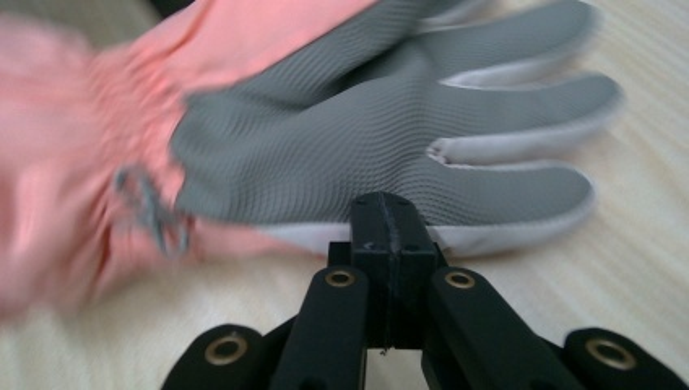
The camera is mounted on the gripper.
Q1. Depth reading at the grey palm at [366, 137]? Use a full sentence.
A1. The distance between the camera and the grey palm at [366, 137] comes out to 9.4 centimetres.

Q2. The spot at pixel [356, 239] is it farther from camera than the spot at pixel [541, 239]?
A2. No

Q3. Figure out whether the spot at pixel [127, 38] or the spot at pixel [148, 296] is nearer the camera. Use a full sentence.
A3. Between the spot at pixel [127, 38] and the spot at pixel [148, 296], the nearer to the camera turns out to be the spot at pixel [148, 296].

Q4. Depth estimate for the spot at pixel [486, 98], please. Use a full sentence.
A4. The camera is separated from the spot at pixel [486, 98] by 11.3 centimetres.

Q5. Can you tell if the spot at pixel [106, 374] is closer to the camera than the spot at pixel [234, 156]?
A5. No

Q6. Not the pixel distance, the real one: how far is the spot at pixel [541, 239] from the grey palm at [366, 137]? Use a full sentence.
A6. The actual distance between the spot at pixel [541, 239] and the grey palm at [366, 137] is close to 7.2 centimetres.

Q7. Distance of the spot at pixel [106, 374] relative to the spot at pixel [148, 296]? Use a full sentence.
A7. In the real scene, the spot at pixel [148, 296] and the spot at pixel [106, 374] are separated by 2.6 centimetres, point to point.

